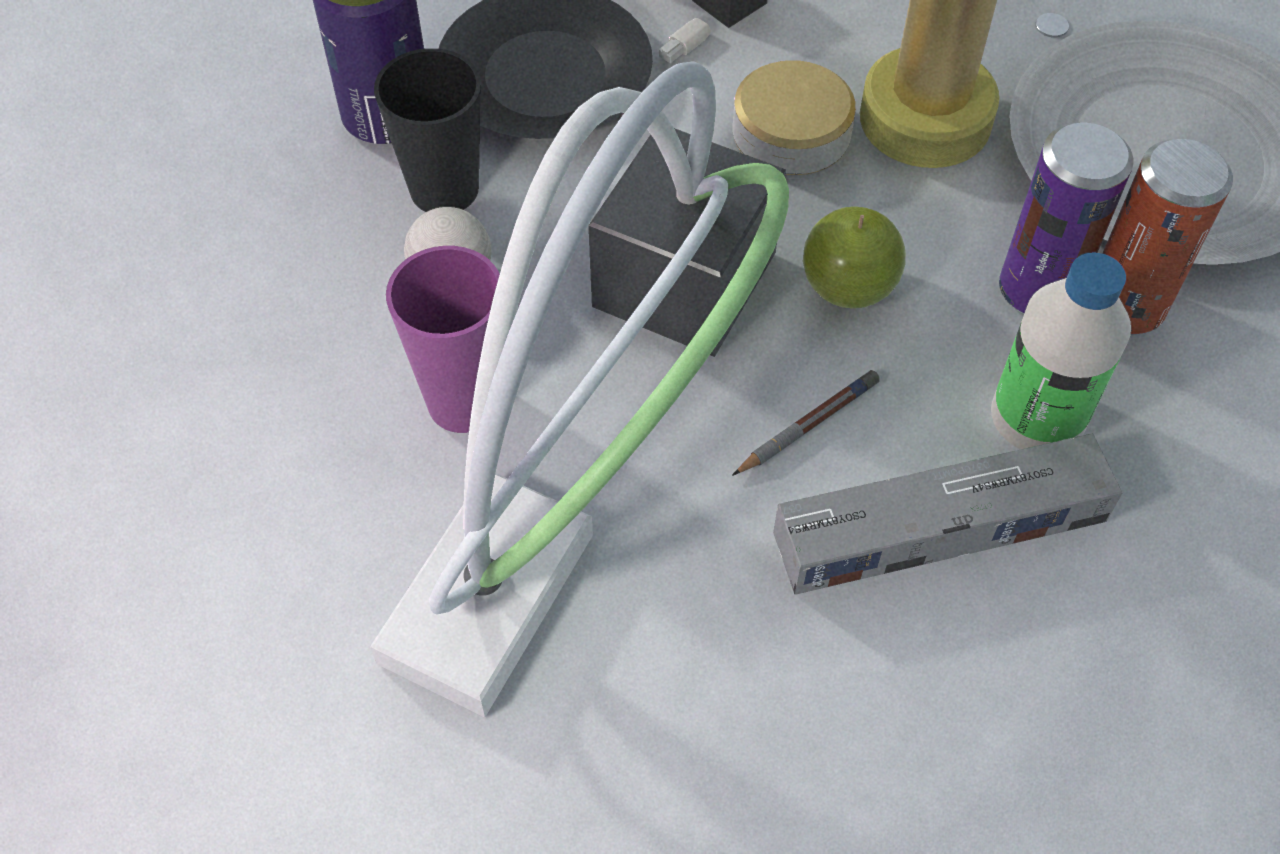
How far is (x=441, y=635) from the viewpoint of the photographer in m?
0.813

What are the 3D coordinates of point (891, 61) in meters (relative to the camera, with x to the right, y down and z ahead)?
(0.179, -0.261, 1.045)

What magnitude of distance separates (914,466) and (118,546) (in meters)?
0.484

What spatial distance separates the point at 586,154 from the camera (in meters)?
1.043

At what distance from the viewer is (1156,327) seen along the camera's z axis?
37.59 inches

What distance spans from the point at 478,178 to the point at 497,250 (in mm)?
56

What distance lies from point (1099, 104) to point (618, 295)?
15.66 inches

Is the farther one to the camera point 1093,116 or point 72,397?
point 1093,116

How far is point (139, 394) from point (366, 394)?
144mm

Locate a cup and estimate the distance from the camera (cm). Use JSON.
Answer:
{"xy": [444, 307], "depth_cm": 88.7}

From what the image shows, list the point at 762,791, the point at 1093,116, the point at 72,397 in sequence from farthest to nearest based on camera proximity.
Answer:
1. the point at 1093,116
2. the point at 72,397
3. the point at 762,791

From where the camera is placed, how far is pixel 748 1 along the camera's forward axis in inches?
43.55

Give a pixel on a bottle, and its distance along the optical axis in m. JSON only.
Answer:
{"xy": [1063, 355], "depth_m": 0.827}

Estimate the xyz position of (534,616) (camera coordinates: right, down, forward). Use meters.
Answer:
(-0.060, 0.107, 0.827)

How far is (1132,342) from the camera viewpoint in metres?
0.956

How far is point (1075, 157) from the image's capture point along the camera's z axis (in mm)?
862

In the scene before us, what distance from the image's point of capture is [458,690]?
2.619ft

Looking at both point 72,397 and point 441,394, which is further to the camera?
point 72,397

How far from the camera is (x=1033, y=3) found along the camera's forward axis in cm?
112.8
